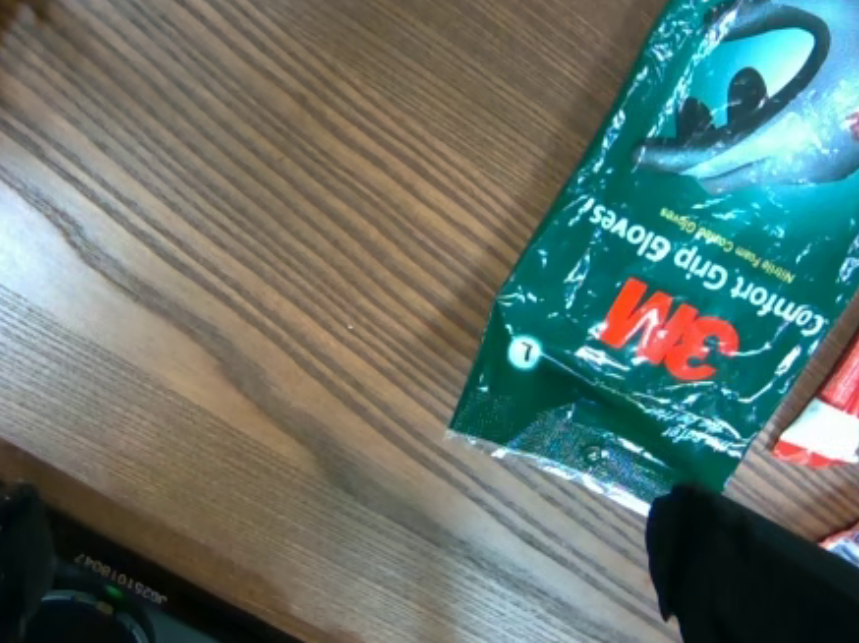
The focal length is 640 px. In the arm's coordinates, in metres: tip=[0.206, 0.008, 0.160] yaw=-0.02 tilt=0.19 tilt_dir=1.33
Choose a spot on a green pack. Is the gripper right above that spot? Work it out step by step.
Green pack: pixel (801, 95)
Going straight down, the gripper lands at: (339, 259)
Gap right in the picture ≈ 0.172 m
Gap up in the picture ≈ 0.067 m
Picture right, in the arm's axes = (cos(yaw), sin(yaw)) = (cos(-0.02), sin(-0.02)) = (1.000, -0.020)
Picture up, in the arm's axes = (-sin(yaw), cos(yaw)) = (0.020, 1.000)
Move = gap right · picture right + gap up · picture up = 0.172 · (1.000, -0.020) + 0.067 · (0.020, 1.000) = (0.173, 0.064) m
Target = tip + move = (0.206, 0.008) + (0.173, 0.064) = (0.379, 0.072) m
Length of the move = √(0.173² + 0.064²) = 0.184 m
Lined up (within 0.02 m)? 0.184 ≥ 0.02, so no
